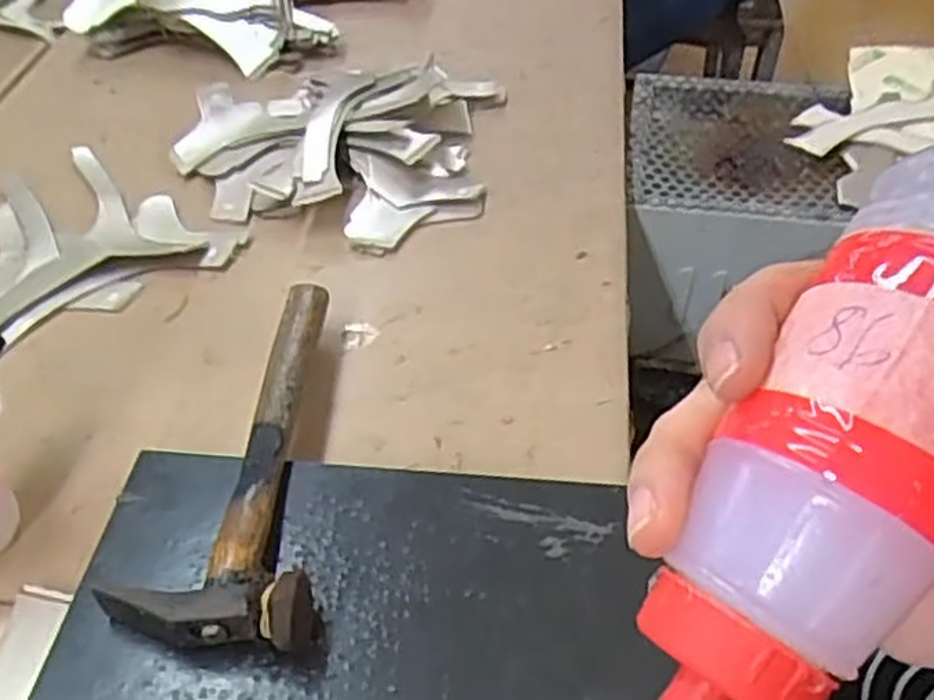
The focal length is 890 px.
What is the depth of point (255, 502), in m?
0.43
